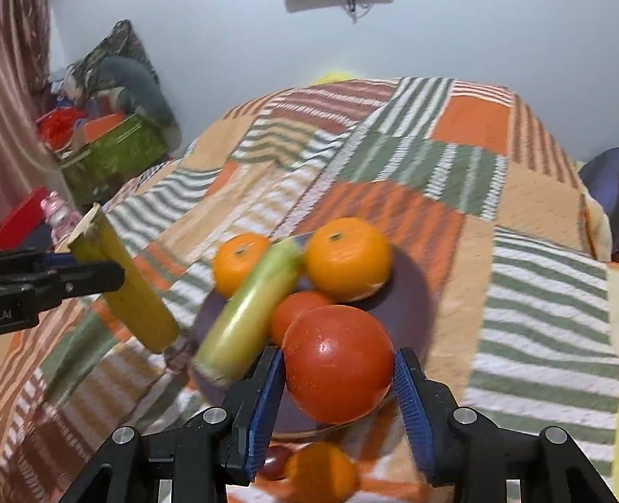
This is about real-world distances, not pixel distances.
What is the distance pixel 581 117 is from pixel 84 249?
1541 millimetres

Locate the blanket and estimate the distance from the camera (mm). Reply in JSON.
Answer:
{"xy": [539, 289], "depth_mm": 206}

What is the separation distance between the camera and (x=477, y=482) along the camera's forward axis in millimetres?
43

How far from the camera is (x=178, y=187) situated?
468 mm

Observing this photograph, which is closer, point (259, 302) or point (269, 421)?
point (269, 421)

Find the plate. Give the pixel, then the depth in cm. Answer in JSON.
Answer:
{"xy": [412, 284], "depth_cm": 22.3}

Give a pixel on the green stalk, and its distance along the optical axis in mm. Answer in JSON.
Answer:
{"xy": [249, 315], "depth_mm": 201}

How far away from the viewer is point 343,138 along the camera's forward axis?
0.416 metres

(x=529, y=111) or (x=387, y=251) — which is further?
(x=529, y=111)

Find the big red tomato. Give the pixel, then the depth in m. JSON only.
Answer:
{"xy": [338, 363], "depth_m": 0.097}

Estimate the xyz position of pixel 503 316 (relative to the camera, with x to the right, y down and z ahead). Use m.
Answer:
(0.142, 0.046, 0.195)

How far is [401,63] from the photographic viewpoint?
1.021 meters

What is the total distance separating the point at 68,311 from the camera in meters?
0.313

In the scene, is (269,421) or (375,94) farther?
(375,94)

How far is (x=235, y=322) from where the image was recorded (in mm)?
199

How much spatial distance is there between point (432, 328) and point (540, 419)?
10.0 cm

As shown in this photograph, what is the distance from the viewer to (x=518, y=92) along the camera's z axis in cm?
92.1

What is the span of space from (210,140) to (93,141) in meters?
1.030

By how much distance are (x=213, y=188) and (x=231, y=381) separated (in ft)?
1.047

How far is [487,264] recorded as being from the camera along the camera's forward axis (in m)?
0.236

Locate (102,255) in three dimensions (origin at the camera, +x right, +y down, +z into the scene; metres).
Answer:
(-0.121, -0.001, 0.155)
